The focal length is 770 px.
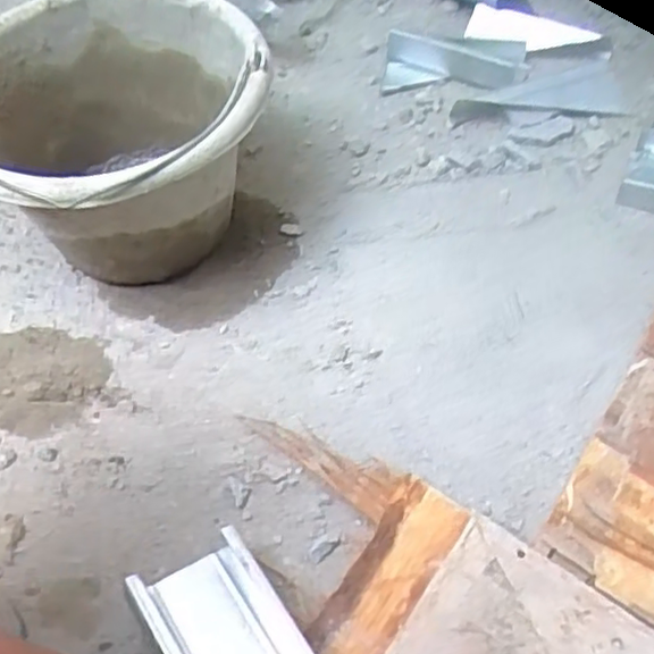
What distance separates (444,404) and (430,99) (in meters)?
0.36

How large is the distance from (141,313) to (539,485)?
14.00 inches

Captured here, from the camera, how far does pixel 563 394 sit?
58.9 centimetres

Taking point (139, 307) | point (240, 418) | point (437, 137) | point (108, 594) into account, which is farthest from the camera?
point (437, 137)

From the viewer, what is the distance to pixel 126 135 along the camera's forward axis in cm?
69.9

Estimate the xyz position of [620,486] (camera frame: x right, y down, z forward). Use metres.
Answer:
(0.198, 0.108, 0.521)

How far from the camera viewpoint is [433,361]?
615 millimetres

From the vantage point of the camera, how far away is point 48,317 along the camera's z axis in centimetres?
66.5

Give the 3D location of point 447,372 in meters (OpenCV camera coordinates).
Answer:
(0.096, 0.036, 0.608)

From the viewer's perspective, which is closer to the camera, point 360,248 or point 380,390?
point 380,390

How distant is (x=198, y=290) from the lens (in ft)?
2.22

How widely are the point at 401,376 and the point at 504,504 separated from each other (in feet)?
0.42

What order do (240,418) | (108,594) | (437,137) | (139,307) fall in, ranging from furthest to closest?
(437,137) → (139,307) → (240,418) → (108,594)

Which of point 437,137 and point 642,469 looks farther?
point 437,137

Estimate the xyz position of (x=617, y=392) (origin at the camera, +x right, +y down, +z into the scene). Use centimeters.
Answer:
(21.6, 4.9, 57.3)

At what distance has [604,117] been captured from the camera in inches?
29.93

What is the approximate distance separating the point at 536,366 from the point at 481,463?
97 mm

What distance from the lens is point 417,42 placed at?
0.81 meters

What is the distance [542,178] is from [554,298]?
0.14m

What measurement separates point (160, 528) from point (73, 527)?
6.5 centimetres

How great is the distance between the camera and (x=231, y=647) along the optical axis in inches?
18.47

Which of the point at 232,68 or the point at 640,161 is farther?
the point at 640,161

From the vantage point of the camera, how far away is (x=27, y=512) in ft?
1.83
